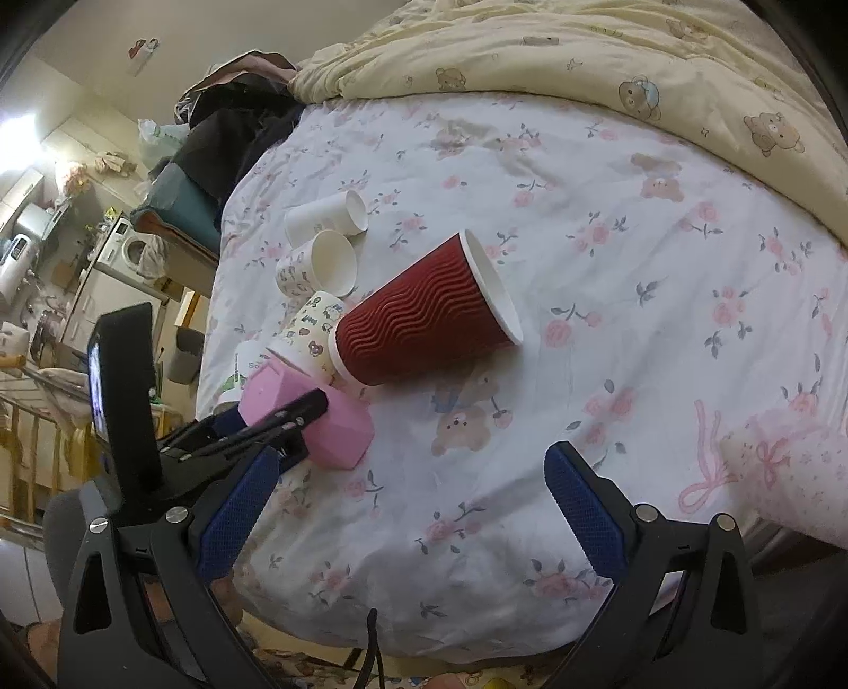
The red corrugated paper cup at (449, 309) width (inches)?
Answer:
2.7
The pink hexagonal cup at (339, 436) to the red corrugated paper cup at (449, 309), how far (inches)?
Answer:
4.9
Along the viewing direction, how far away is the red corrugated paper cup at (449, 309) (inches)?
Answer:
7.5
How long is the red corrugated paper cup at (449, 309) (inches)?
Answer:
5.6
